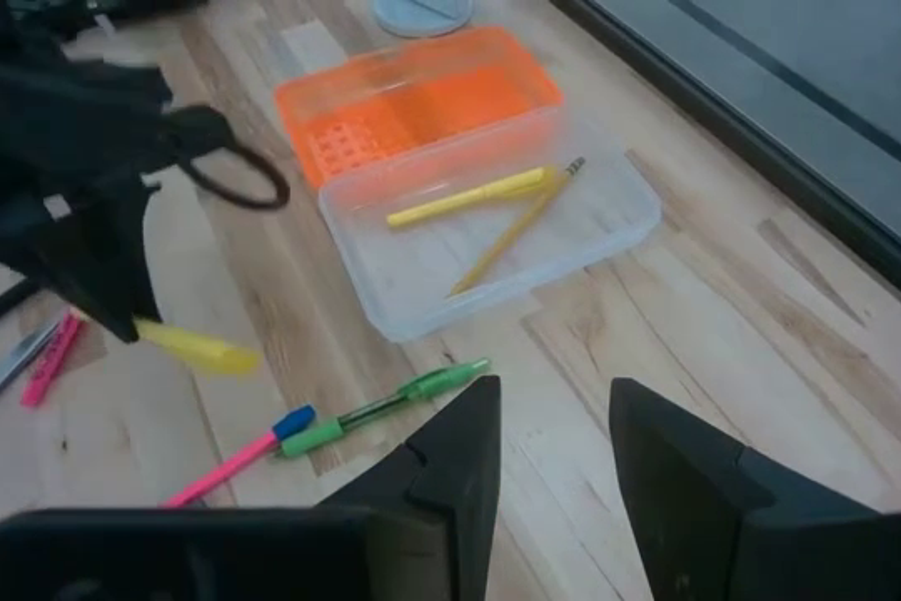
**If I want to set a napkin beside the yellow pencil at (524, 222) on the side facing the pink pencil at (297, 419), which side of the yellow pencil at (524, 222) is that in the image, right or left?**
Left

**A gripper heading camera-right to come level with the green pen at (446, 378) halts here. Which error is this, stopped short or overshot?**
Overshot

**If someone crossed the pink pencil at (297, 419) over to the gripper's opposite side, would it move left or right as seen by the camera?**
Right

